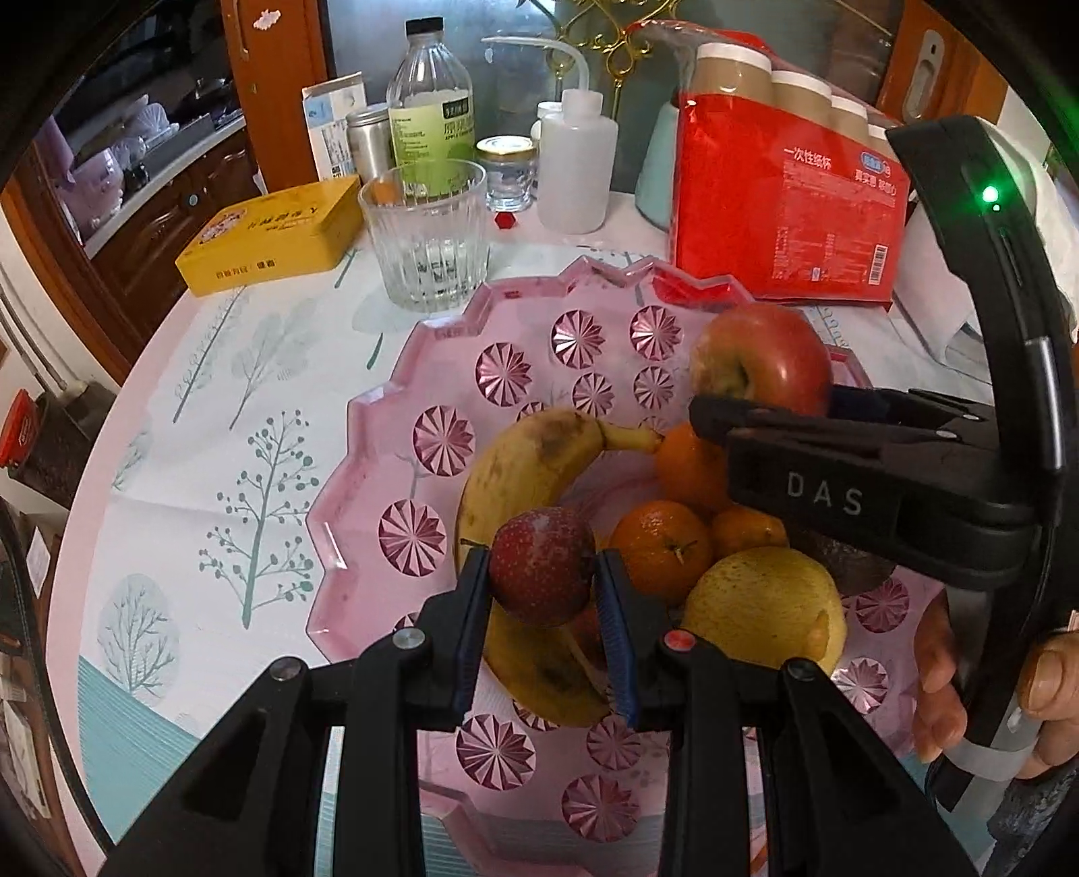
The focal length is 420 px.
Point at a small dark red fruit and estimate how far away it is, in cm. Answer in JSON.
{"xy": [541, 567], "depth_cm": 10.0}
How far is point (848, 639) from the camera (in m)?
0.139
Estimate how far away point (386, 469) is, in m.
0.148
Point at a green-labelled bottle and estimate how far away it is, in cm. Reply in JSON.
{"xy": [432, 115], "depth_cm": 23.7}
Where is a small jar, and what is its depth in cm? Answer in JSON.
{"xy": [506, 172], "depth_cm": 30.3}
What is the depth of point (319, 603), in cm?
11.0
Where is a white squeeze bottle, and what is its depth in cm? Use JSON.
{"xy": [577, 162], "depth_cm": 26.6}
